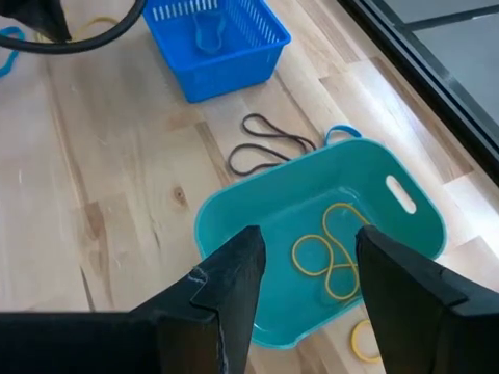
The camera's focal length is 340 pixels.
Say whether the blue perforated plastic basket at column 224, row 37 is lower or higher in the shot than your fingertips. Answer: Higher.
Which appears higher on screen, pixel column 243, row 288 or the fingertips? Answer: The fingertips.
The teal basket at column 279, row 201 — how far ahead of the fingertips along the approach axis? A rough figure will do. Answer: 15 centimetres.
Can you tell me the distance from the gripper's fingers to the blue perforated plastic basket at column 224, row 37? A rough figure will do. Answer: 34 centimetres.
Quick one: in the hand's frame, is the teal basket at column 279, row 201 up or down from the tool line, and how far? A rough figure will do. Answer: 5 centimetres down.
